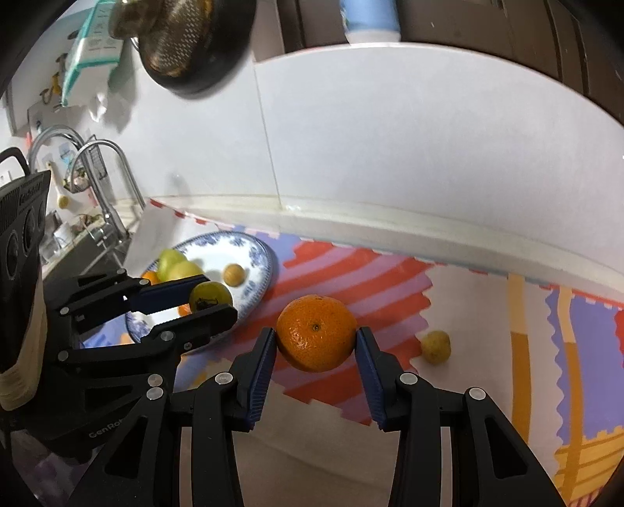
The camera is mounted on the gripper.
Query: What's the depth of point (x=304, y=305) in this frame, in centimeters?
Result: It's 11.8 cm away.
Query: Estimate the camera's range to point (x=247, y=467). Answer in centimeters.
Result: It's roughly 13.2 cm from the lens.
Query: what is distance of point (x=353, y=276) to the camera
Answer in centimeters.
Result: It's 27.7 cm away.
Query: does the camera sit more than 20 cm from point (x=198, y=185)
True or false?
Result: true
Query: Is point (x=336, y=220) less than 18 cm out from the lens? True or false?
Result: false
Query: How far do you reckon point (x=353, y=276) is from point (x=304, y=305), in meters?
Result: Around 0.167 m.
